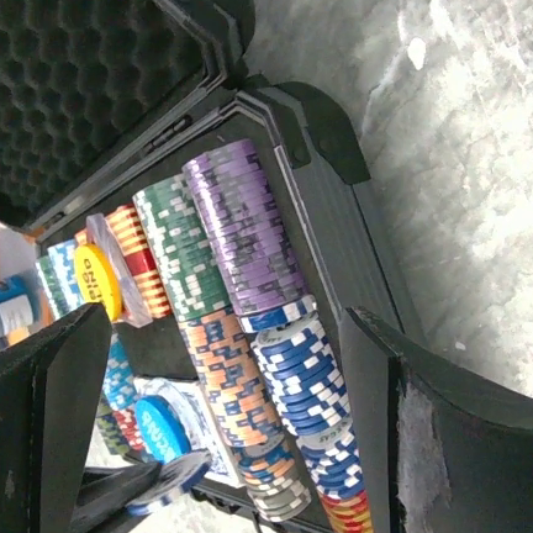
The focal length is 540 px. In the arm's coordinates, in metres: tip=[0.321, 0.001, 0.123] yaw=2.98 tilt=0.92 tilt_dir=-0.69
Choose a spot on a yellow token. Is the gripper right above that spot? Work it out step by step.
Yellow token: pixel (95, 275)
Spot straight below the gripper: (444, 209)
Gap right in the image ≈ -0.167 m
Gap up in the image ≈ -0.072 m
Image right, in the arm's axes = (cos(yaw), sin(yaw)) = (cos(2.98), sin(2.98)) = (-0.987, 0.161)
Image up, in the arm's axes = (-sin(yaw), cos(yaw)) = (-0.161, -0.987)
Move = gap right · image right + gap up · image up = -0.167 · (-0.987, 0.161) + (-0.072) · (-0.161, -0.987) = (0.176, 0.044) m
Target = tip + move = (0.321, 0.001) + (0.176, 0.044) = (0.497, 0.045) m
Distance to move = √(0.176² + 0.044²) = 0.181 m
Lined up (within 0.02 m)? 0.181 ≥ 0.02, so no
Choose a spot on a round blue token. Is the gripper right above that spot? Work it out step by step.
Round blue token: pixel (161, 427)
Spot straight below the gripper: (444, 209)
Gap right in the image ≈ -0.114 m
Gap up in the image ≈ -0.154 m
Image right, in the arm's axes = (cos(yaw), sin(yaw)) = (cos(2.98), sin(2.98)) = (-0.987, 0.161)
Image up, in the arm's axes = (-sin(yaw), cos(yaw)) = (-0.161, -0.987)
Move = gap right · image right + gap up · image up = -0.114 · (-0.987, 0.161) + (-0.154) · (-0.161, -0.987) = (0.137, 0.134) m
Target = tip + move = (0.321, 0.001) + (0.137, 0.134) = (0.458, 0.135) m
Distance to move = √(0.137² + 0.134²) = 0.192 m
Lined up (within 0.02 m)? 0.192 ≥ 0.02, so no
